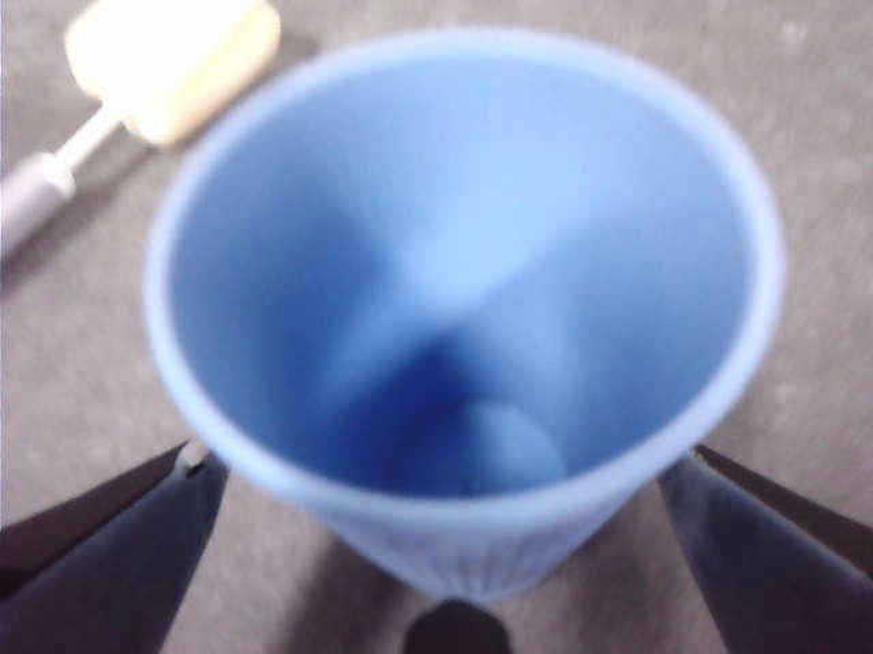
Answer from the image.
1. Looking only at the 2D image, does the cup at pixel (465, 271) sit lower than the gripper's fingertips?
no
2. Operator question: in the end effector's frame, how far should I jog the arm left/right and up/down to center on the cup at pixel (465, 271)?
4 millimeters to the right; 34 millimeters up
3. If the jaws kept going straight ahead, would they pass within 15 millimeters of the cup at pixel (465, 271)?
no
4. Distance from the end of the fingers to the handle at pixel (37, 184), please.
approx. 182 millimeters
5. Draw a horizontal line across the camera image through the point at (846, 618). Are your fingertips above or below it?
above
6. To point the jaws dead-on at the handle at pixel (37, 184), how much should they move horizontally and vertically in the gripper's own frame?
144 millimeters to the left; 40 millimeters up
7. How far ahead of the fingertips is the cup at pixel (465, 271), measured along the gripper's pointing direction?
approx. 17 millimeters
